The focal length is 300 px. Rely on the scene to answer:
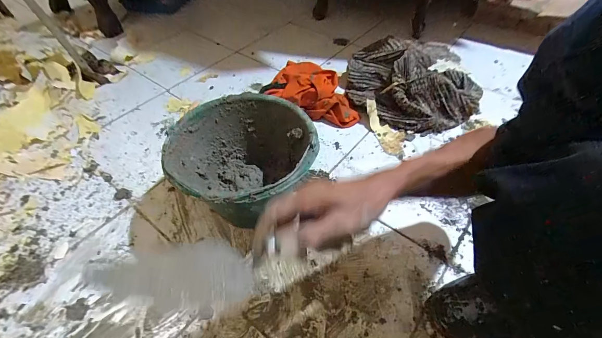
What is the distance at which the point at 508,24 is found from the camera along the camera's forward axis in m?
1.078

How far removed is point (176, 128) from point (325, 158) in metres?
0.346

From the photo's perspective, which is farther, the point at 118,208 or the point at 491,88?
the point at 491,88

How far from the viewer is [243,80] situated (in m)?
0.955

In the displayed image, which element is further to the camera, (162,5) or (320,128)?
(162,5)

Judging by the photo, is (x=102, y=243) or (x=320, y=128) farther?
(x=320, y=128)

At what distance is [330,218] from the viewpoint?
314 millimetres

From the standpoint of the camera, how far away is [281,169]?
697 mm

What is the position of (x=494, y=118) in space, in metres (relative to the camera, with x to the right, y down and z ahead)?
(0.535, -0.139, 0.824)

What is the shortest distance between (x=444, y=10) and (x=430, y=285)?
110.5 centimetres

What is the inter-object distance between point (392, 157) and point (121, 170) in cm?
66.7

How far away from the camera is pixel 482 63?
1007 millimetres

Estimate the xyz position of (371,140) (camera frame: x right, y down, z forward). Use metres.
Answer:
(0.183, -0.075, 0.779)

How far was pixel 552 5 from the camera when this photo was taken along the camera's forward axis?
3.006ft

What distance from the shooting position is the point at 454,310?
1.535 feet

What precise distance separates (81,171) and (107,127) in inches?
6.19

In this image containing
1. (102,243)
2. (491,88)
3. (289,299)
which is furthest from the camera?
(491,88)

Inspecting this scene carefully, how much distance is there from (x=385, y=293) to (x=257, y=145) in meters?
0.400

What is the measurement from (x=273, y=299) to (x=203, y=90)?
70.6 cm

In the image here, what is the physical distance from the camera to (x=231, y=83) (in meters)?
0.943

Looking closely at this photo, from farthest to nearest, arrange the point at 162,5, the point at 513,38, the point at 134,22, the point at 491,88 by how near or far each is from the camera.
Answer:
the point at 134,22
the point at 162,5
the point at 513,38
the point at 491,88

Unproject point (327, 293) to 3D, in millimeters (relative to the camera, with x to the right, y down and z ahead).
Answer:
(47, 220, 529)

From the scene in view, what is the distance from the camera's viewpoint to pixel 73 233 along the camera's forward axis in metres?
0.626
